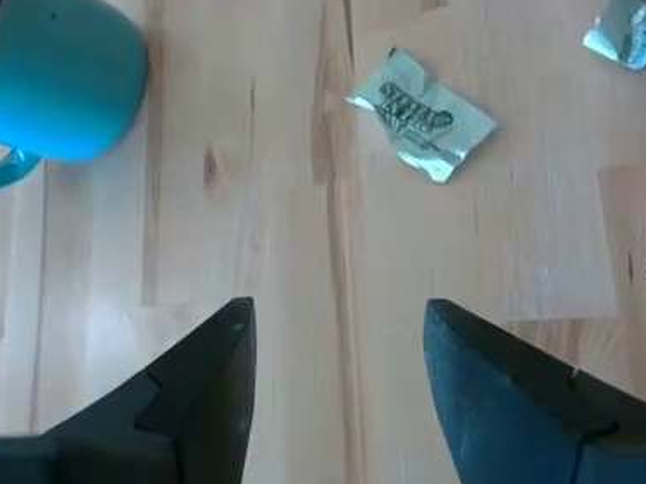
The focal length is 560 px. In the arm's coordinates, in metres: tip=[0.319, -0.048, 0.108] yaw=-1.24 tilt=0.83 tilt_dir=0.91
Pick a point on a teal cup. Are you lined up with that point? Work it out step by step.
Teal cup: pixel (16, 55)
Where the gripper would land, going straight down: (476, 360)
Error right in the image ≈ -0.173 m
Error up in the image ≈ 0.140 m
Image right, in the arm's axes = (cos(yaw), sin(yaw)) = (cos(-1.24), sin(-1.24)) = (0.325, -0.946)
Image up, in the arm's axes = (-sin(yaw), cos(yaw)) = (0.946, 0.325)
Move = error right × image right + error up × image up = -0.173 × (0.325, -0.946) + 0.140 × (0.946, 0.325) = (0.076, 0.209) m
New position = tip + move = (0.319, -0.048) + (0.076, 0.209) = (0.395, 0.161) m
Length of the move = √(0.076² + 0.209²) = 0.222 m
Lined up (within 0.02 m)? 0.222 ≥ 0.02, so no
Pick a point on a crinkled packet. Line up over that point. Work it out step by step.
Crinkled packet: pixel (436, 126)
Where the gripper would land, going straight down: (476, 360)
Error right in the image ≈ -0.003 m
Error up in the image ≈ 0.088 m
Image right, in the arm's axes = (cos(yaw), sin(yaw)) = (cos(-1.24), sin(-1.24)) = (0.325, -0.946)
Image up, in the arm's axes = (-sin(yaw), cos(yaw)) = (0.946, 0.325)
Move = error right × image right + error up × image up = -0.003 × (0.325, -0.946) + 0.088 × (0.946, 0.325) = (0.082, 0.031) m
New position = tip + move = (0.319, -0.048) + (0.082, 0.031) = (0.401, -0.017) m
Length of the move = √(0.082² + 0.031²) = 0.088 m
Lined up before the move (within 0.02 m)? 0.088 ≥ 0.02, so no
